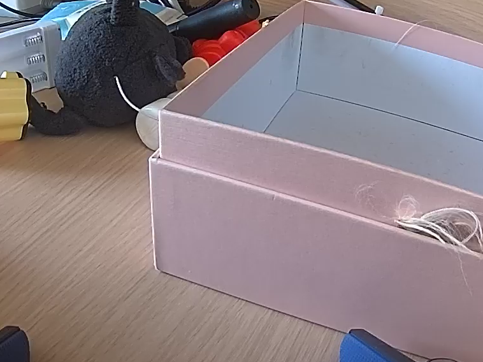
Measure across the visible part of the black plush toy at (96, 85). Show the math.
True span ~ 9.1 cm
Edge pixels: (51, 134), (159, 20)
Span in pixels = sqrt((159 - 51)**2 + (134 - 20)**2) = 157 px
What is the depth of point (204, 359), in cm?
15.9
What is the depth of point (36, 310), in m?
0.174
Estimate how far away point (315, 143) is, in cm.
26.5
